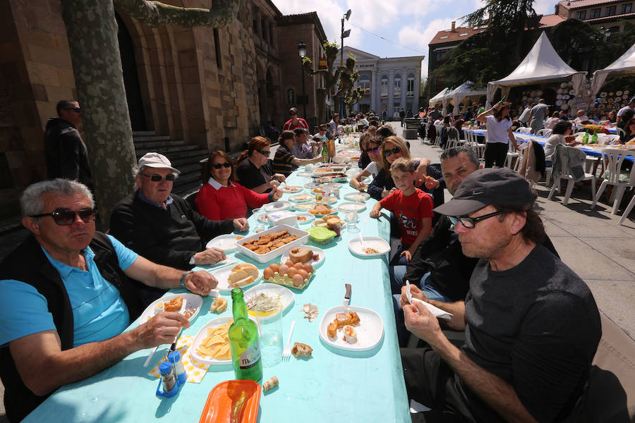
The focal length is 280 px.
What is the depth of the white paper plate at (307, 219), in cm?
343.2
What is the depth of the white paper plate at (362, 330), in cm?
162.9
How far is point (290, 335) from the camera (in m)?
1.498
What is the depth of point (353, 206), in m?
3.850
